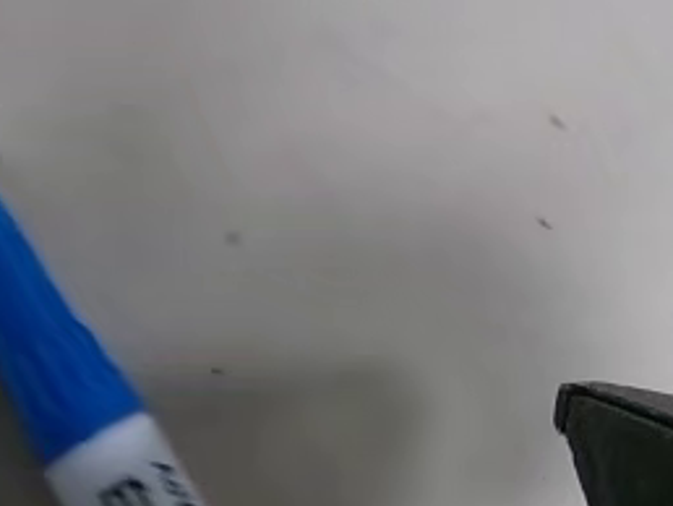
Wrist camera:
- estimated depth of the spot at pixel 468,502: 4.9 inches
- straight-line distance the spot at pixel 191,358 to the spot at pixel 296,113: 1.4 inches
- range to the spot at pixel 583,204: 5.4 inches
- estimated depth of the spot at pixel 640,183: 5.5 inches
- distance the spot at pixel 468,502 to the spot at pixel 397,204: 1.5 inches
